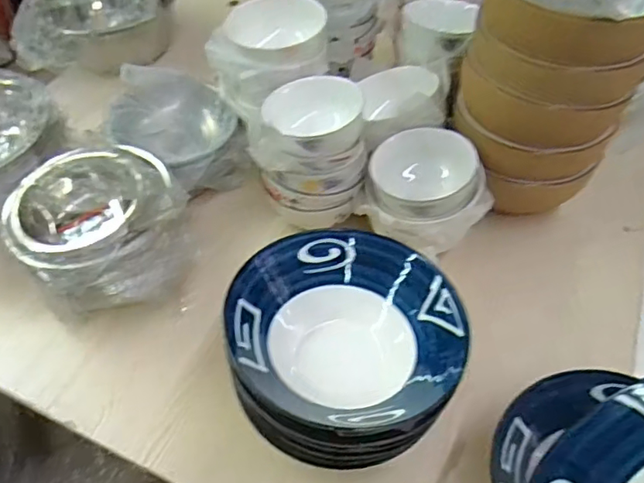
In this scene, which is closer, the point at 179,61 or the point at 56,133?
the point at 56,133

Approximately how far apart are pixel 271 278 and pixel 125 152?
23.2 cm

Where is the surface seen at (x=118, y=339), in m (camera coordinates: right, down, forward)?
(-0.229, 0.110, 0.606)

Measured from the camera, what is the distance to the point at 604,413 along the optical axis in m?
0.44

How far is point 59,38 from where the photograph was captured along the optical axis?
2.863 ft

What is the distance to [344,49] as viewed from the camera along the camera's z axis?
2.422ft

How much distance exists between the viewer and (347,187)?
624 mm

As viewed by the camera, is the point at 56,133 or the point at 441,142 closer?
the point at 441,142

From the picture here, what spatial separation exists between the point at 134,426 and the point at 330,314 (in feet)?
0.77

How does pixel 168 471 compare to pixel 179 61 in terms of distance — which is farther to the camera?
pixel 179 61

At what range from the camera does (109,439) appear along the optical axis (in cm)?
53.0

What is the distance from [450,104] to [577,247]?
0.22m

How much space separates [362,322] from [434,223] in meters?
0.16

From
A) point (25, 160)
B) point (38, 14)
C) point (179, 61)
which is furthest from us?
point (179, 61)

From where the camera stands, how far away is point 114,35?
88.0 centimetres

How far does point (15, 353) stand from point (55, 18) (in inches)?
24.10

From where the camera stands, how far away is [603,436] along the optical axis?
422 millimetres

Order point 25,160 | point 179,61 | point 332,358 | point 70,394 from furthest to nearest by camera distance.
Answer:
1. point 179,61
2. point 25,160
3. point 70,394
4. point 332,358

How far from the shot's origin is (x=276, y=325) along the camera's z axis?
0.49 metres

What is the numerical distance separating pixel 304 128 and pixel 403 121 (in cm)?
11.2

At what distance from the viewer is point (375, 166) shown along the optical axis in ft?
2.02

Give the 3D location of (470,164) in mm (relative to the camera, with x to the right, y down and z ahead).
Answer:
(156, -81, 594)

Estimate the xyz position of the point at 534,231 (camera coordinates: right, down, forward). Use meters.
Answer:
(0.250, -0.011, 0.668)
